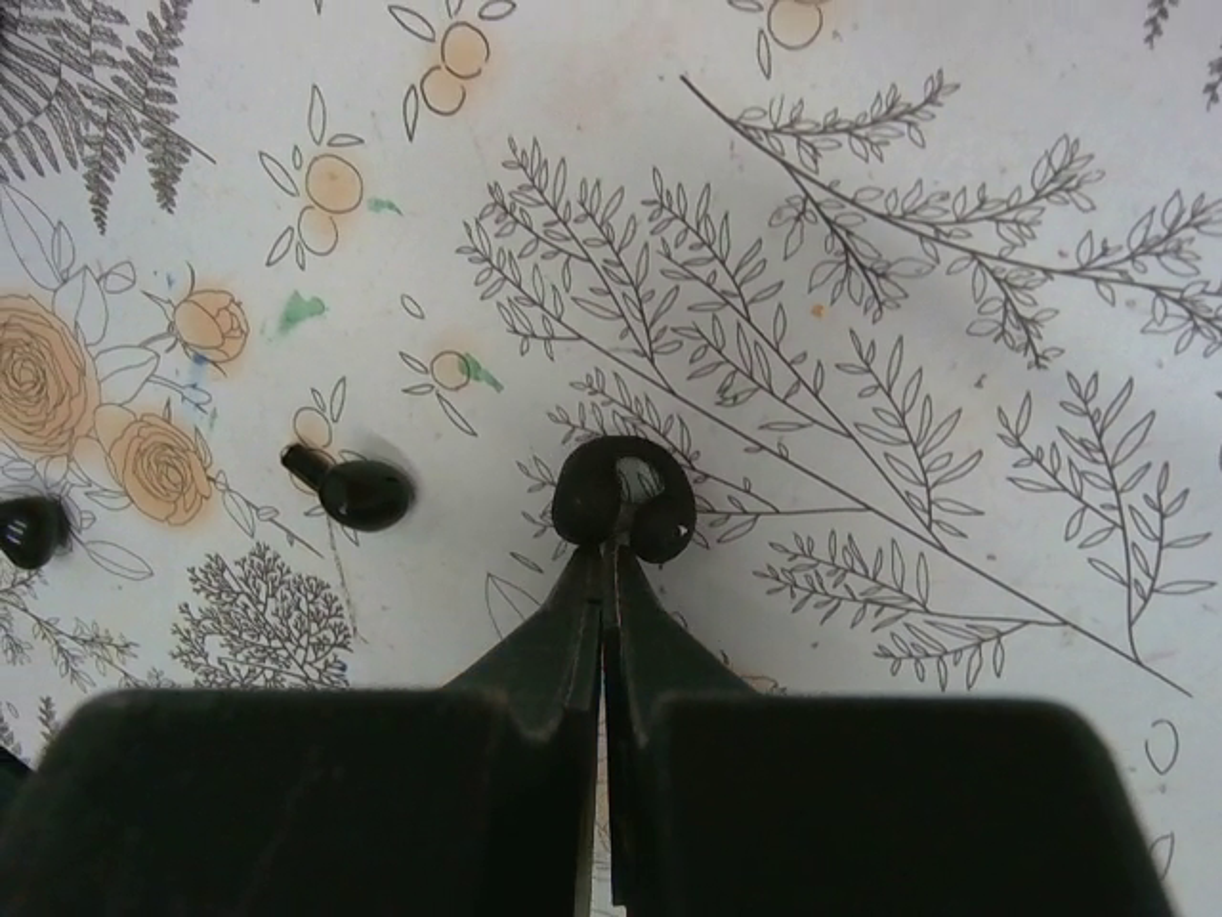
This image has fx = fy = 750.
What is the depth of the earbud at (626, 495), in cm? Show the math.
True span ≈ 2.7 cm
Edge pixels: (558, 479), (695, 512)
Apparent span = √((695 - 558)² + (512 - 479)²) = 141 px
Depth = focal length × true span / apparent span = 750 × 2.7 / 141 = 14.4 cm
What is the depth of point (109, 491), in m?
0.183
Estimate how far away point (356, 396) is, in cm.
15.9
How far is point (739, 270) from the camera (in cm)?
13.3
